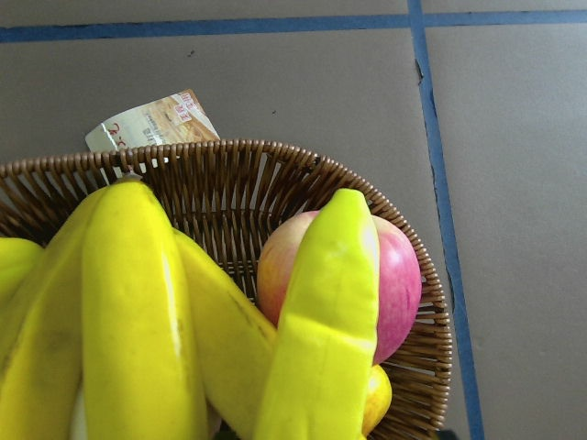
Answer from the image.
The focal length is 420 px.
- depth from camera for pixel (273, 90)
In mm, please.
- 281 mm
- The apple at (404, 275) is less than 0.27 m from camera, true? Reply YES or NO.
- YES
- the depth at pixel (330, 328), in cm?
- 14 cm
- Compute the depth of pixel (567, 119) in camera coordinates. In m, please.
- 0.31 m
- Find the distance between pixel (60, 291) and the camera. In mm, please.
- 169 mm
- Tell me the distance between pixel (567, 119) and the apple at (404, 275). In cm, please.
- 22 cm
